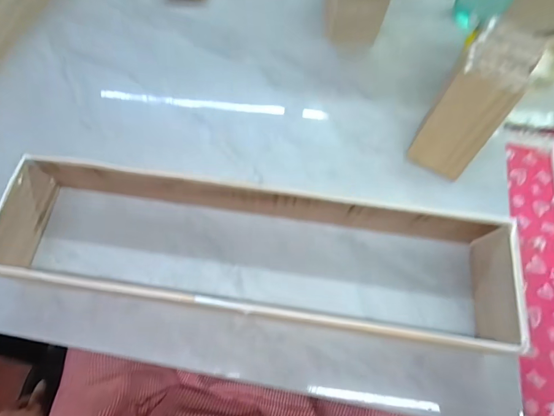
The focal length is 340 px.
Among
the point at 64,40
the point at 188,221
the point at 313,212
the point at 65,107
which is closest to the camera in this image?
the point at 313,212

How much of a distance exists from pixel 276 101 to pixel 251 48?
4.38 inches

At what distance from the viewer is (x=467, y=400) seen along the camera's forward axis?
367mm

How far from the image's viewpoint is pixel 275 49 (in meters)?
0.555

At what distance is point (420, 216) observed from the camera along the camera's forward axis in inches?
15.17

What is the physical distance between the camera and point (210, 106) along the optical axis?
50.8cm

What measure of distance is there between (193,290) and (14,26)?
0.514 meters

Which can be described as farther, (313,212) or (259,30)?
(259,30)

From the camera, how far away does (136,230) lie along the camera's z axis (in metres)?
0.442

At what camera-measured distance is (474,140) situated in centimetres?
44.0

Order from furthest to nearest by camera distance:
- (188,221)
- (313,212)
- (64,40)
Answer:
(64,40)
(188,221)
(313,212)

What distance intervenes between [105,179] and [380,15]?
44.2cm

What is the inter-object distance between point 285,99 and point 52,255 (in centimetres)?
38.5

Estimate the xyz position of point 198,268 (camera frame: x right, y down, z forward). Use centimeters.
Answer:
(-9.8, 7.5, 41.5)

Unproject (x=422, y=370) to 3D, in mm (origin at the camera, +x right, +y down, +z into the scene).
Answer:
(164, 184, 381)

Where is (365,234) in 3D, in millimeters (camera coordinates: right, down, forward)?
(111, 33, 431)

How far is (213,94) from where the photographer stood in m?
0.518

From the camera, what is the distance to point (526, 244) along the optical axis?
460mm

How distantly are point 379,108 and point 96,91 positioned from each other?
1.376ft

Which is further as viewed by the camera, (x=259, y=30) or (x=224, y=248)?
(x=259, y=30)

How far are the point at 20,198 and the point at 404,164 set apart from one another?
0.479m

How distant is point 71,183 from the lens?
43.2 centimetres

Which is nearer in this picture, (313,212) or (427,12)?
(313,212)
